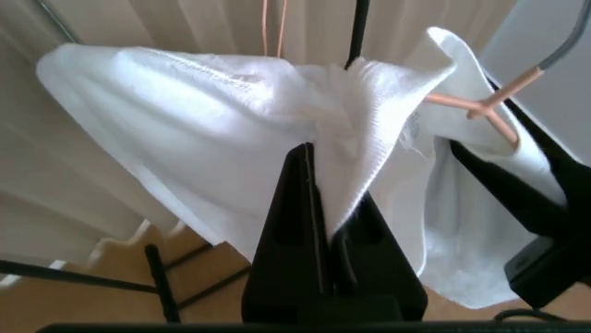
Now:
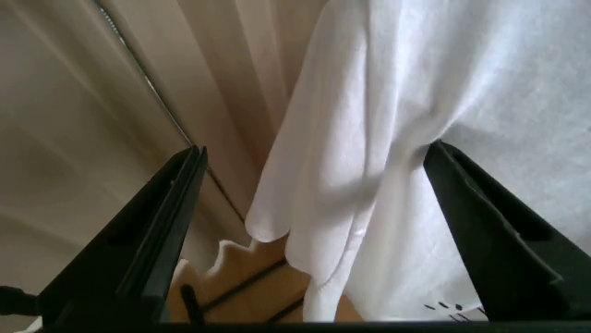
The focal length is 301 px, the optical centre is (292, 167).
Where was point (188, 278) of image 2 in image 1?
[154, 239]
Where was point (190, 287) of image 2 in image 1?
[156, 247]
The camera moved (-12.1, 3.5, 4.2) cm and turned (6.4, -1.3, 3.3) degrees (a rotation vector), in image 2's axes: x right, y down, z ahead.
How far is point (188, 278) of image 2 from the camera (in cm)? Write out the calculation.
Same point in image 1: (154, 239)
Lens distortion: small
Corrected for the turn = (154, 239) rotated by (-6.4, 1.3, -3.3) degrees = (163, 283)
Shift in x = 163 − 188 = -25 px
Pixels from centre = 163 − 292 = -129 px
Depth = (focal length × move right − pixels from centre × move ahead) / shift = (301 × (-12.1) − (-129) × 4.2) / (-25) = (-3642.1 − (-541.8)) / (-25) = -3100.3 / (-25) = 124.0 cm
